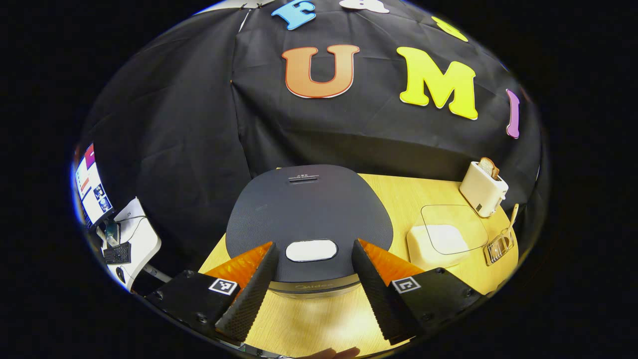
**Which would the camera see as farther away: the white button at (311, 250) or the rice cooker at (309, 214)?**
Checking the white button at (311, 250) against the rice cooker at (309, 214), the farther from the camera turns out to be the rice cooker.

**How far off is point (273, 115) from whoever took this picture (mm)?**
In camera coordinates, point (273, 115) has a depth of 569 mm.

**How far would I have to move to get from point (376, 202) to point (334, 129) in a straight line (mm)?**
The distance of point (376, 202) from point (334, 129) is about 421 mm.

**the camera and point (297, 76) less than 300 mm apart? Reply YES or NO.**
NO

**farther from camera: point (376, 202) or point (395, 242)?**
Of point (376, 202) and point (395, 242), the camera is farther from point (395, 242).

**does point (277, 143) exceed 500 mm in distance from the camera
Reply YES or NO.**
YES

